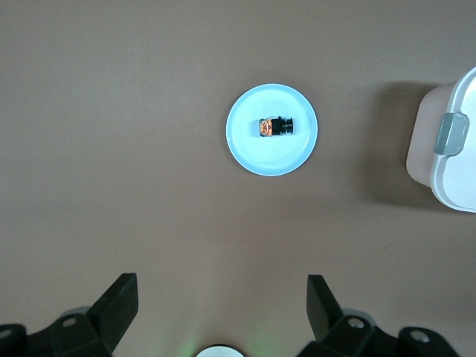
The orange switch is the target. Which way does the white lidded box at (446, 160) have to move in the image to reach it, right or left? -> left
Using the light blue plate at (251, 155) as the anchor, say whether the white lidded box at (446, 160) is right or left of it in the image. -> right
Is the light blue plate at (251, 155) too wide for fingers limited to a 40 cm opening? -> No.
